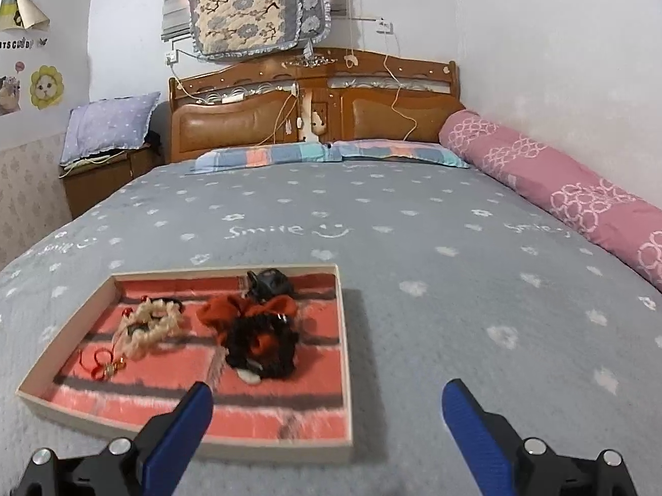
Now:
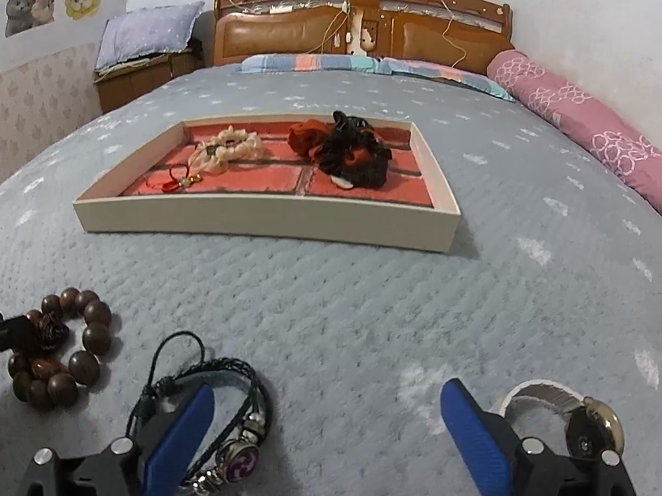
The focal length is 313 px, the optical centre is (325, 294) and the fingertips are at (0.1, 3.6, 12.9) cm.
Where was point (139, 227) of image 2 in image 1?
[74, 425]
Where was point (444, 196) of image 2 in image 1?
[348, 399]
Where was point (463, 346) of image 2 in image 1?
out of view
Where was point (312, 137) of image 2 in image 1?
[217, 324]
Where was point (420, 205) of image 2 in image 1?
[327, 405]
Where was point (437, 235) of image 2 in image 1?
[333, 455]
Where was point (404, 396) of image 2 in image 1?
out of view
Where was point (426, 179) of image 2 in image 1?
[342, 354]
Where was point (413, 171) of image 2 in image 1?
[331, 337]
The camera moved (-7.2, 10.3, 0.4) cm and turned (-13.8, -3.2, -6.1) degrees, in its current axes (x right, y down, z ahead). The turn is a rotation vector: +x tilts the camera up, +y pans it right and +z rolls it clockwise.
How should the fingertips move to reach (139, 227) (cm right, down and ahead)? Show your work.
Match in image 1: (74, 425)
Lens distortion: too large to triangulate
Depth by eye ~ 22.5 cm
Right of the camera ~ -15.6 cm
Down from the camera ~ -5.7 cm
Offset = (right, down, depth) - fingertips = (-15.6, -5.7, 22.5) - (0.1, 3.6, 12.9) = (-15.7, -9.3, 9.6) cm
Is that point where the fingertips would close? no
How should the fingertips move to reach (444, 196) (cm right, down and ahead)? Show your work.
Match in image 1: (348, 399)
Lens distortion: too large to triangulate
Depth by eye ~ 22.8 cm
Right of the camera ~ 9.5 cm
Down from the camera ~ -7.8 cm
Offset = (right, down, depth) - fingertips = (9.5, -7.8, 22.8) - (0.1, 3.6, 12.9) = (9.4, -11.4, 9.9) cm
Is that point where the fingertips would close? no
